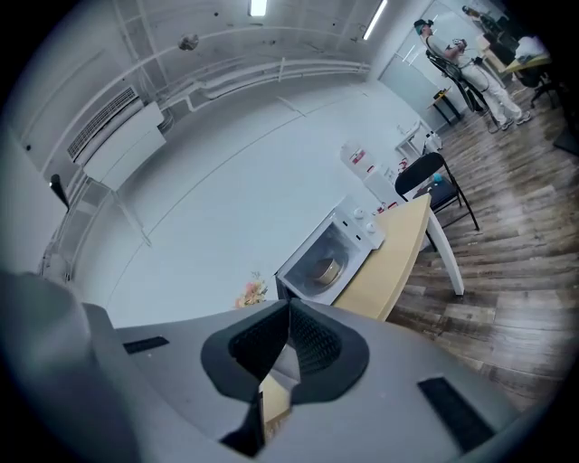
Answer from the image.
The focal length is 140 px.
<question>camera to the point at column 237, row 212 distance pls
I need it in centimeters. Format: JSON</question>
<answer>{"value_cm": 127.7}</answer>
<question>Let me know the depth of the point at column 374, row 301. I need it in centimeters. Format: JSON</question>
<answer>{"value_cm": 33.0}</answer>
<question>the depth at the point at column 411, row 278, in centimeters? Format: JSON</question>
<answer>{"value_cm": 95.1}</answer>
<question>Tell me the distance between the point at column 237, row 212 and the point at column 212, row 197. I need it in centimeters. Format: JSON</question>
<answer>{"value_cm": 31.9}</answer>
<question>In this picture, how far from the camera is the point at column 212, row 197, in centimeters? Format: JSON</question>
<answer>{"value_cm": 125.7}</answer>
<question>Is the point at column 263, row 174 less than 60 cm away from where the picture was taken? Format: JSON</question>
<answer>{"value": false}</answer>
